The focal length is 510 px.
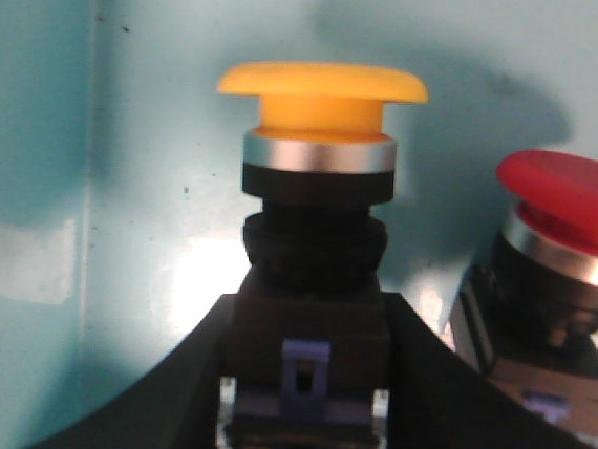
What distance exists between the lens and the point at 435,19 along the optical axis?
0.428ft

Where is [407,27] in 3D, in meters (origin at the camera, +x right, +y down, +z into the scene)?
(0.028, -0.051, 0.132)

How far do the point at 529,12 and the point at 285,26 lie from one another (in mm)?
62

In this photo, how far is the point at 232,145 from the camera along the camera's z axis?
0.147 m

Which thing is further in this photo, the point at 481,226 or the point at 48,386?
the point at 48,386

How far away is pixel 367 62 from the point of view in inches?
5.35

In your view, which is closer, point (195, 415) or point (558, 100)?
point (195, 415)

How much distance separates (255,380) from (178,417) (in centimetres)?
2.7

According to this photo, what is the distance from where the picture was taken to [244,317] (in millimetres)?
95

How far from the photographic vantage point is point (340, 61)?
0.137 m

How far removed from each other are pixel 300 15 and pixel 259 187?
6.1 cm

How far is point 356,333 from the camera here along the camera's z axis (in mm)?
94

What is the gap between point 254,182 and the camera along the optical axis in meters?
0.099

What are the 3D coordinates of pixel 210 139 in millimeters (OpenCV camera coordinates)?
(-25, -25, 147)

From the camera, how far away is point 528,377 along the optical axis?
10.5 centimetres

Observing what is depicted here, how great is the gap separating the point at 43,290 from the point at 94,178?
3.5 cm

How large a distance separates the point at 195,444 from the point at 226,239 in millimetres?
89

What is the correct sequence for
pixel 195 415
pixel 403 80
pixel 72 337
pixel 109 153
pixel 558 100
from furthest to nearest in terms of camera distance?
1. pixel 72 337
2. pixel 109 153
3. pixel 558 100
4. pixel 403 80
5. pixel 195 415

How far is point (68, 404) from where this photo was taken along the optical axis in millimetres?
179

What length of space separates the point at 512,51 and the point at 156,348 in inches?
5.41

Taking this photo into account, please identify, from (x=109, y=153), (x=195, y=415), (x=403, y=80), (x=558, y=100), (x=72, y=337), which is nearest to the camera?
(x=195, y=415)

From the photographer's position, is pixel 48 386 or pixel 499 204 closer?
pixel 499 204

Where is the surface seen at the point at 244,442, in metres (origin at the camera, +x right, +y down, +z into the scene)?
(-0.009, 0.038, 0.093)
